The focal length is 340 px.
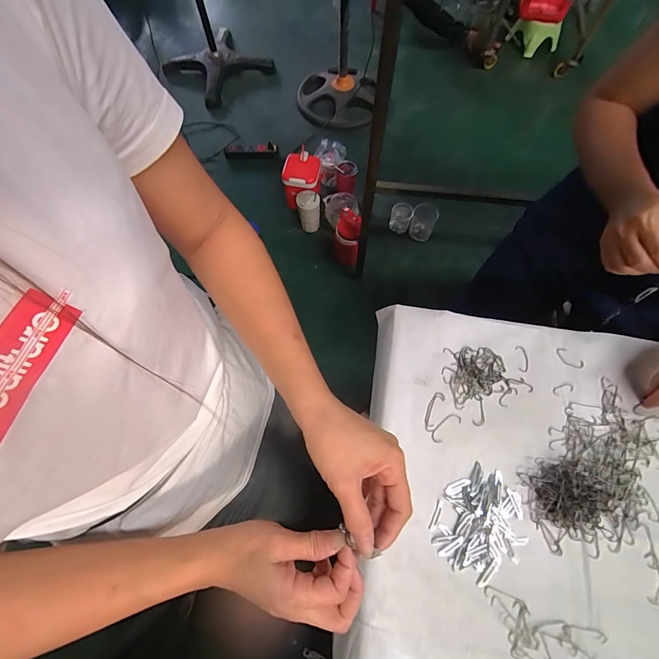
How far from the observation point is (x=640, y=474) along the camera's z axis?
1.379 feet

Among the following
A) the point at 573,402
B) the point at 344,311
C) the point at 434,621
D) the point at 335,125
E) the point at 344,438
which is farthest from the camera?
the point at 335,125

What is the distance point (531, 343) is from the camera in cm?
48.8

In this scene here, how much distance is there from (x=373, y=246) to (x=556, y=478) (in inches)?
49.18

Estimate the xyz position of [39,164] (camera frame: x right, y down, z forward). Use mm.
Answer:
(-131, -75, 153)

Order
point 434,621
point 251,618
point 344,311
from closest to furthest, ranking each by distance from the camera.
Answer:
point 434,621, point 251,618, point 344,311

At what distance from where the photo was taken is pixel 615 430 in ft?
1.45

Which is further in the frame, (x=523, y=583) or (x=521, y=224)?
(x=521, y=224)

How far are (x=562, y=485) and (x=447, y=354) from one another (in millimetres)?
201

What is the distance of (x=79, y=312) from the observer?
17.5 centimetres

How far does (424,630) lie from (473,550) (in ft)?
0.32

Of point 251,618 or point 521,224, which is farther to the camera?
point 251,618

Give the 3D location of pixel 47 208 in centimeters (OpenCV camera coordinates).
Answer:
(-13.1, -5.6, 15.6)

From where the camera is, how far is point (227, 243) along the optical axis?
0.31 metres

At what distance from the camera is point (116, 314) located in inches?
7.49

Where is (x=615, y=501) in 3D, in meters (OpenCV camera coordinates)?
(0.345, 0.208, 0.407)

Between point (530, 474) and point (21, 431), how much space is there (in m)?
0.49

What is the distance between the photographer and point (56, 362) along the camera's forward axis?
6.74 inches

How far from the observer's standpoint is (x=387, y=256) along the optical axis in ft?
4.96

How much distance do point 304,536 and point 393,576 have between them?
0.551 ft

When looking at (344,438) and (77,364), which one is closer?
(77,364)

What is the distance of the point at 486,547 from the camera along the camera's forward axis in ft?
1.26

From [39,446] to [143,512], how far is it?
18.8 centimetres
